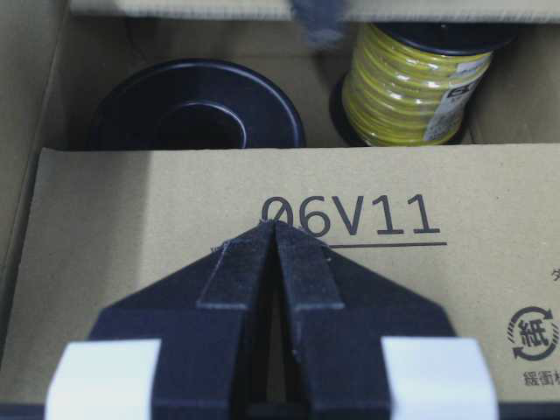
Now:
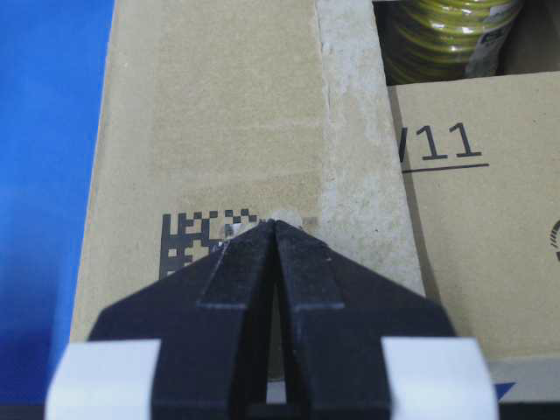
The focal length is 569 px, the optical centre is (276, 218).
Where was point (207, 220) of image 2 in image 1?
hidden
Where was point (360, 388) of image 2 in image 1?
on the gripper
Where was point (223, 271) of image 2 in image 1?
on the gripper
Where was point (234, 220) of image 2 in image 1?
hidden
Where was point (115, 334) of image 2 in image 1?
on the gripper
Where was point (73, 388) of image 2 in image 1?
on the gripper
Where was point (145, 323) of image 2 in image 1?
on the gripper
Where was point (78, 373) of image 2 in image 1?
on the gripper
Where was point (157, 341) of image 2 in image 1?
on the gripper
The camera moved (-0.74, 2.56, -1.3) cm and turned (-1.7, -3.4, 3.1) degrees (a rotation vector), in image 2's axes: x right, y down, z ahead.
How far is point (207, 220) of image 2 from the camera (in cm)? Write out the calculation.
In image 1: hidden, so can't triangulate
Depth by eye ≈ 17.3 cm
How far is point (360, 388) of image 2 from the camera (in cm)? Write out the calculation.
In image 1: it moves with the camera, so can't triangulate
Depth by eye ≈ 7.8 cm
